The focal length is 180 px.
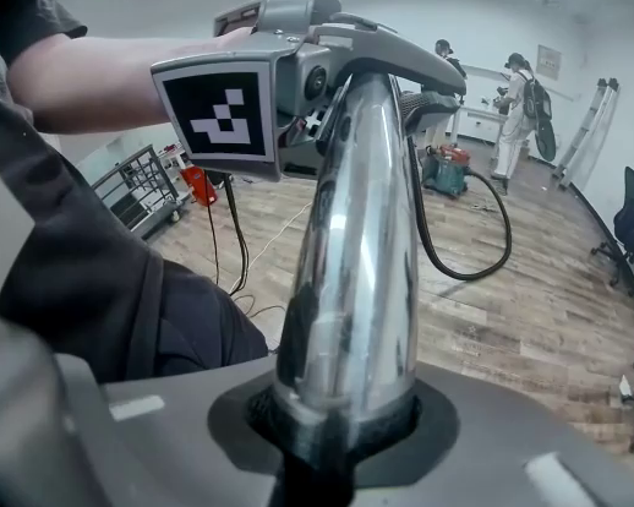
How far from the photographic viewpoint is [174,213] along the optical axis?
2.123 metres

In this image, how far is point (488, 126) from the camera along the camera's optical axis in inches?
91.46

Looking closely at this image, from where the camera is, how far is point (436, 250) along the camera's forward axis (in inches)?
44.09

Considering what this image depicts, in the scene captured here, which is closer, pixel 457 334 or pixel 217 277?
pixel 457 334

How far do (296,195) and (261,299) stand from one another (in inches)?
48.56

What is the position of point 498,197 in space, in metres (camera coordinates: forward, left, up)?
(1.271, -1.741, 0.570)

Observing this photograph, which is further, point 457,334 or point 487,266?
point 487,266

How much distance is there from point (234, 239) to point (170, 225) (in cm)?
131.0

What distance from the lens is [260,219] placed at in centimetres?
173.6

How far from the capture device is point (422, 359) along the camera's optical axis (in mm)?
696

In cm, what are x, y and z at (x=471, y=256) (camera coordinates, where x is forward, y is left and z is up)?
(101.2, -105.1, -1.3)

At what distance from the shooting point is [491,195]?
4.630 feet

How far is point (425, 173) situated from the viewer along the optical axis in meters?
1.568

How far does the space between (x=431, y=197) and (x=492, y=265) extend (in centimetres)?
86.4

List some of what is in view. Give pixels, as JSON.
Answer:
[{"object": "wand", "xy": [350, 283]}]

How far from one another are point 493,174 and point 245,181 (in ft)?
11.250

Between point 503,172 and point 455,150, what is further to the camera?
point 503,172

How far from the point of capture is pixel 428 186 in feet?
5.331
